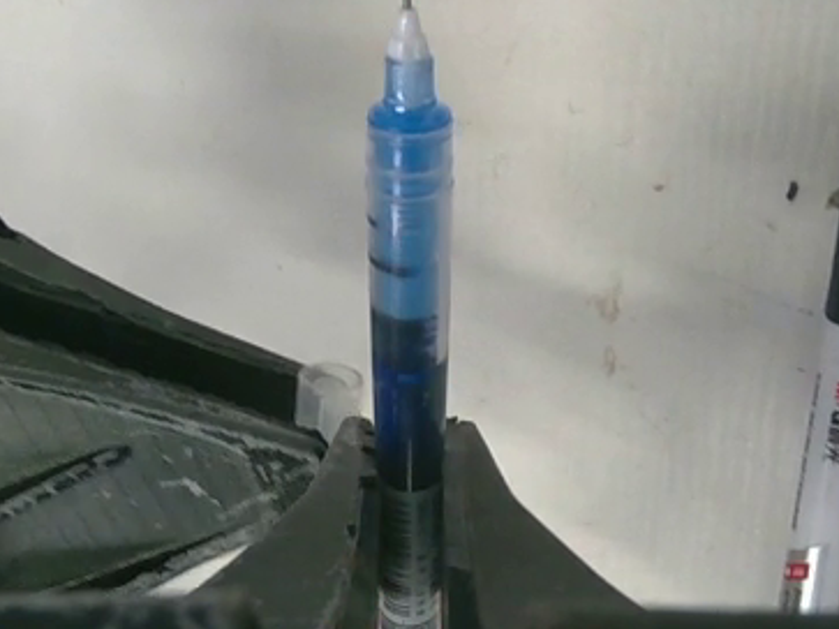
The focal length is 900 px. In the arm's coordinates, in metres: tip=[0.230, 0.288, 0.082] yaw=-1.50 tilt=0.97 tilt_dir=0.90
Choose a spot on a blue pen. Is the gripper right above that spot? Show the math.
Blue pen: at (407, 121)
Spot straight below the gripper: (639, 359)
Gap right in the image ≈ 0.032 m, ignoring height (the point only appears left of the landing spot because of the viewpoint)
Gap up in the image ≈ 0.055 m
Image right, in the arm's axes = (cos(yaw), sin(yaw)) = (cos(-1.50), sin(-1.50)) = (0.071, -0.997)
Image up, in the arm's axes = (-sin(yaw), cos(yaw)) = (0.997, 0.071)
Move = gap right * image right + gap up * image up = 0.032 * (0.071, -0.997) + 0.055 * (0.997, 0.071) = (0.057, -0.028) m
Goal = tip + move = (0.230, 0.288) + (0.057, -0.028) = (0.287, 0.260) m
Distance to move = sqrt(0.057^2 + (-0.028)^2) = 0.064 m
Lined up (within 0.02 m)? 0.064 >= 0.02, so no
